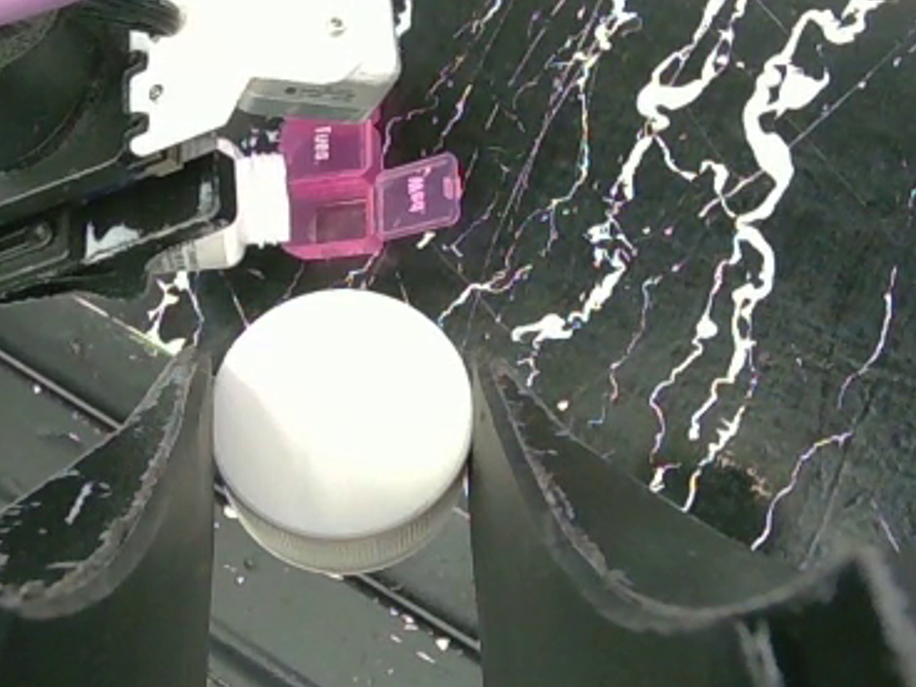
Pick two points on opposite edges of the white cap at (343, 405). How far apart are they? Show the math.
Physical size ≈ 4.0 cm
Opposite edges: (343, 292), (343, 573)
Size in the image = 573 − 292 = 281 px
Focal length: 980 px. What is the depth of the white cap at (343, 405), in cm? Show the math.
Depth = focal length × physical size / size in the image = 980 × 4.0 / 281 = 14.0 cm
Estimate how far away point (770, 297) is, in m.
0.352
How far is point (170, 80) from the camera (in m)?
0.266
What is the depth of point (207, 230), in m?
0.282
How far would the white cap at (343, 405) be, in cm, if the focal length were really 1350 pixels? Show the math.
Depth = focal length × physical size / size in the image = 1350 × 4.0 / 281 = 19.2 cm
